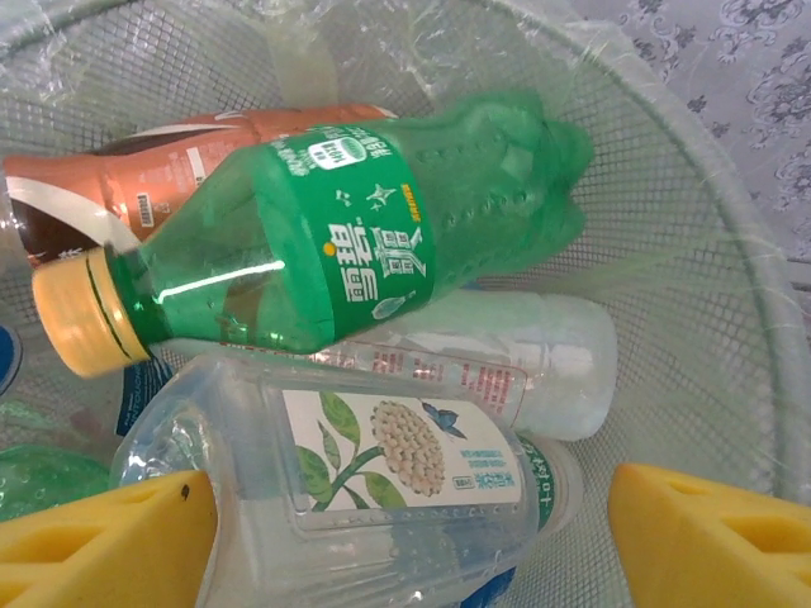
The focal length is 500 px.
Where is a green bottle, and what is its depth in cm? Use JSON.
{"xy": [327, 231], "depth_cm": 11.6}
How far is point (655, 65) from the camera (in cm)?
29.9
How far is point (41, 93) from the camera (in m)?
0.163
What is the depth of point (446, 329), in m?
0.174
